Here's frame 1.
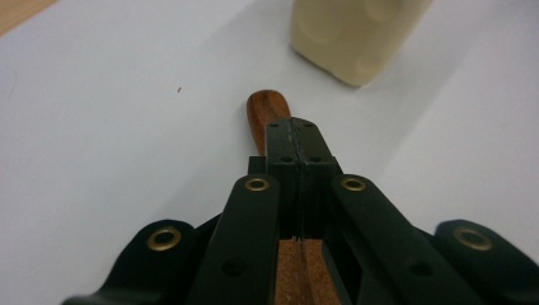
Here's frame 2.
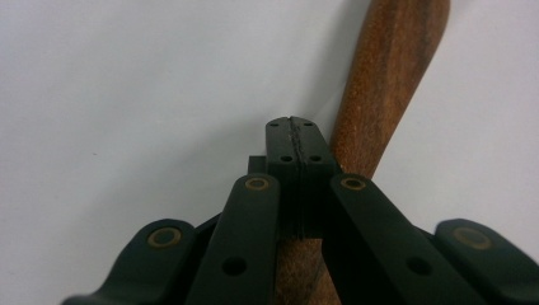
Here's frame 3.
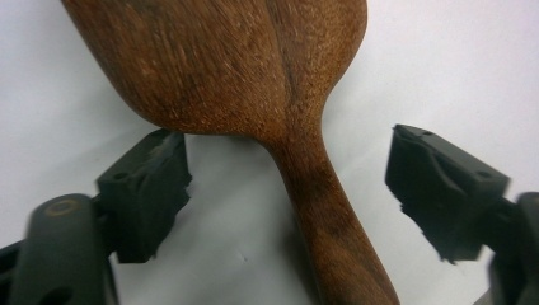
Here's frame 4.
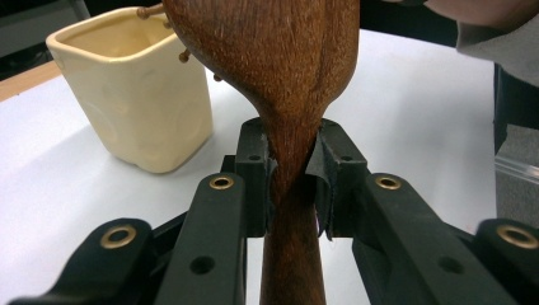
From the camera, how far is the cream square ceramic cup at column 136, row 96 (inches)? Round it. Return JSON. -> {"estimate_in": 7}
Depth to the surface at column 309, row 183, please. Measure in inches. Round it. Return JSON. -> {"estimate_in": 4}
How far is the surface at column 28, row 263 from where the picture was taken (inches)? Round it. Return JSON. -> {"estimate_in": 7}
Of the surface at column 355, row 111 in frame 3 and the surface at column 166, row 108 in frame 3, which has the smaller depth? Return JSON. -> {"estimate": "surface at column 166, row 108 in frame 3"}
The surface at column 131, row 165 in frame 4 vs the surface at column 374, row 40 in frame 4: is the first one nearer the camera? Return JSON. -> {"estimate": true}
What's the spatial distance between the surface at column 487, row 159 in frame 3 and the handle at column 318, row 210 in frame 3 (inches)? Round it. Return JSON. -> {"estimate_in": 4}
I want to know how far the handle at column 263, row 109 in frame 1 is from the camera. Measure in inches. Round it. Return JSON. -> {"estimate_in": 7}
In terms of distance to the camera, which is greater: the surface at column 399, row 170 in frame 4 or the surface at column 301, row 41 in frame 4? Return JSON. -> {"estimate": "surface at column 399, row 170 in frame 4"}
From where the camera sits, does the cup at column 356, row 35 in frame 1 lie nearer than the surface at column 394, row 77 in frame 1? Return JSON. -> {"estimate": true}
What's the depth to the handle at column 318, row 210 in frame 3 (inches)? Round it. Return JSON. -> {"estimate_in": 3}
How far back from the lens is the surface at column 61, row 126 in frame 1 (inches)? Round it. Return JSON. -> {"estimate_in": 8}
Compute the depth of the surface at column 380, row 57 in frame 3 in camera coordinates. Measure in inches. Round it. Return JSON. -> {"estimate_in": 5}
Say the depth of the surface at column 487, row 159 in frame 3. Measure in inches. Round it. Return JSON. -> {"estimate_in": 6}
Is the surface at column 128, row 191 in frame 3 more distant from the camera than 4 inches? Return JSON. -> {"estimate": false}
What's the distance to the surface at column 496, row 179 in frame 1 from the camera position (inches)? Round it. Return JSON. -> {"estimate_in": 8}
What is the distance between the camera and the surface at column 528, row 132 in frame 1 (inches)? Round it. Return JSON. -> {"estimate_in": 9}
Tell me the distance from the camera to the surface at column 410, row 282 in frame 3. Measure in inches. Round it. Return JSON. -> {"estimate_in": 5}
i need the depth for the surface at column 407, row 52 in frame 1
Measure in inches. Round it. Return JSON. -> {"estimate_in": 10}
